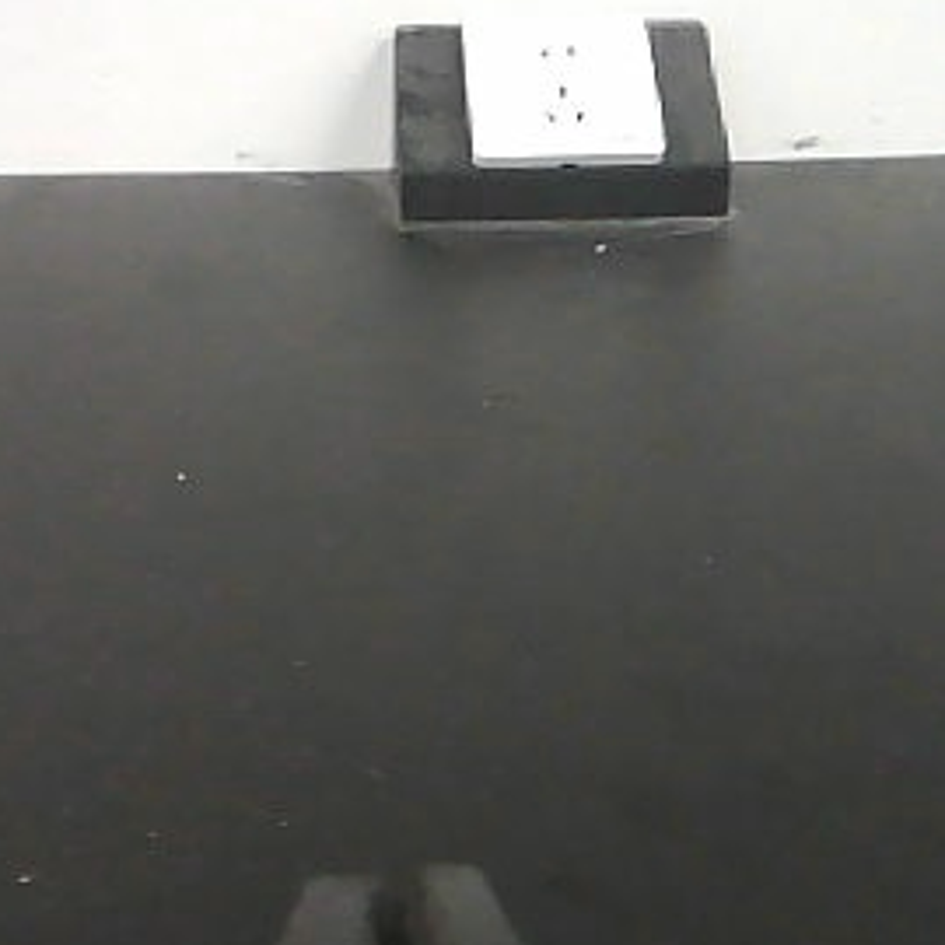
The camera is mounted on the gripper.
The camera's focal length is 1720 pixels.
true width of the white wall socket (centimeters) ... 8.6
